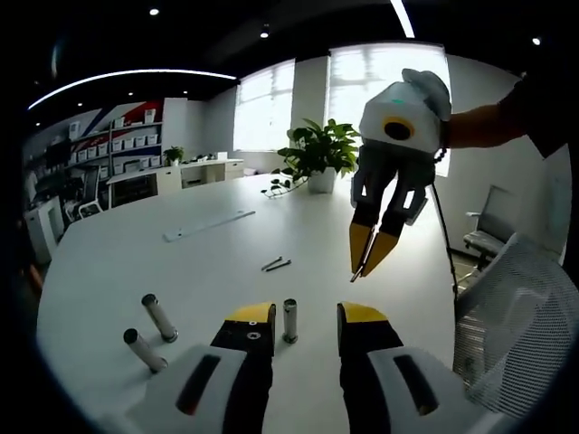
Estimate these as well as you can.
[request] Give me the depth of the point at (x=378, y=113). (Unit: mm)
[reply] 124 millimetres
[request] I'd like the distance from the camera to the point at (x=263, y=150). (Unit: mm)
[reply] 3604 millimetres
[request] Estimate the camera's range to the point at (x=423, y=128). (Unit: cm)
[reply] 11.5 centimetres
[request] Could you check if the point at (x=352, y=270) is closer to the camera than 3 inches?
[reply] nope
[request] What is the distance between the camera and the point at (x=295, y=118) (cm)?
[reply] 288.6 centimetres
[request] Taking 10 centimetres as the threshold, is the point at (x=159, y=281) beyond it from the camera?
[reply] yep
